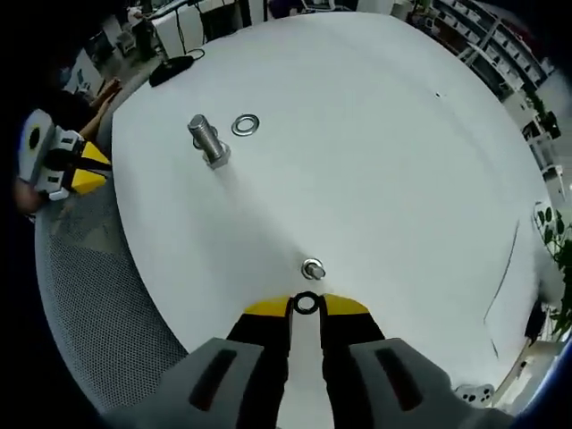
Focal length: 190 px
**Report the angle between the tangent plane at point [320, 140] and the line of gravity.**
90 degrees.

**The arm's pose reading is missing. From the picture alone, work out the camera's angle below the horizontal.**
76 degrees.

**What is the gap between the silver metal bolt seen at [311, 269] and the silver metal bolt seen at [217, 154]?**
13.8 centimeters.

